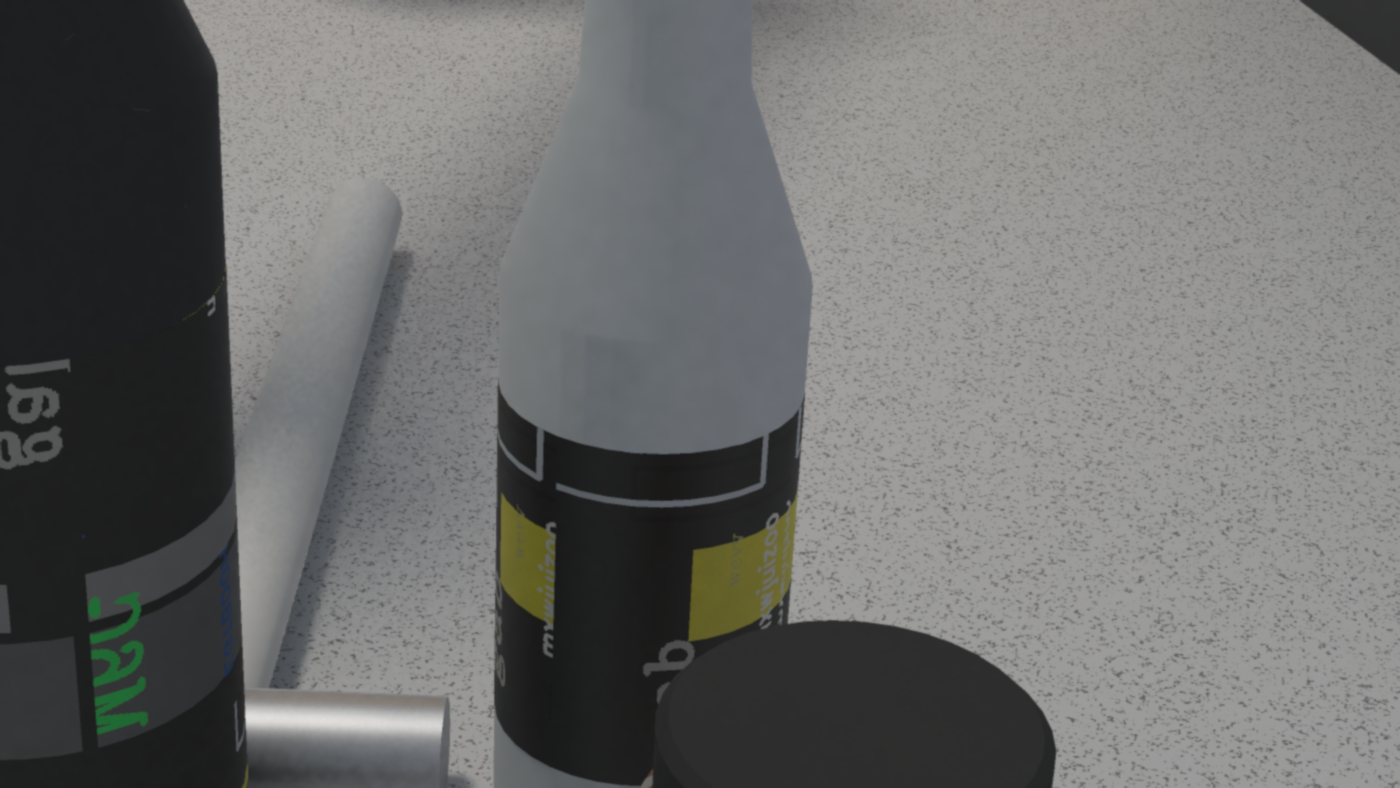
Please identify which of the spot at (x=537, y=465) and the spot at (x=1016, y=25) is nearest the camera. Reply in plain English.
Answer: That's the spot at (x=537, y=465).
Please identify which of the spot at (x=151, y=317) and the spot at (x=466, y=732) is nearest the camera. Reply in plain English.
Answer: That's the spot at (x=151, y=317).
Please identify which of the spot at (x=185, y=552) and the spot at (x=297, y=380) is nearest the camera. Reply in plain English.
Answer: That's the spot at (x=185, y=552).
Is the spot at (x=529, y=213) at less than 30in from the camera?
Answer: yes
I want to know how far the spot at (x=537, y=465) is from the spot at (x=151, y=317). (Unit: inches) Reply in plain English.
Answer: Just about 3.4in.
